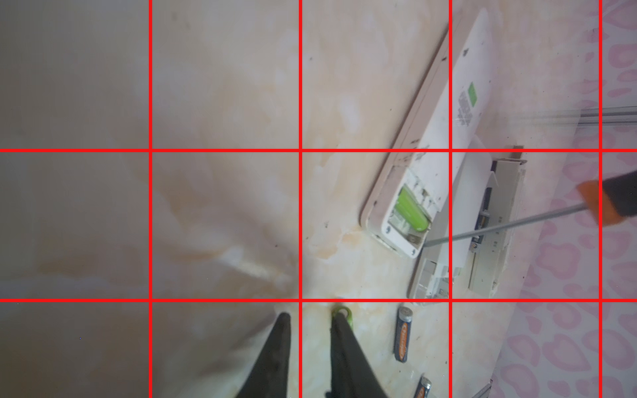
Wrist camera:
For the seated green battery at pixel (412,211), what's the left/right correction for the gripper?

Roughly 0.061 m to the right for the seated green battery at pixel (412,211).

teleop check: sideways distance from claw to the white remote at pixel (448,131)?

It's 0.082 m to the right.

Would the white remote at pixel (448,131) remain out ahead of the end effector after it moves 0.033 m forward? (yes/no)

Yes

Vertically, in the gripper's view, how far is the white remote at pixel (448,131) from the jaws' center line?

0.063 m up in the wrist view.

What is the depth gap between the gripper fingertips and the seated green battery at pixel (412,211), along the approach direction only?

Looks like 0.050 m.

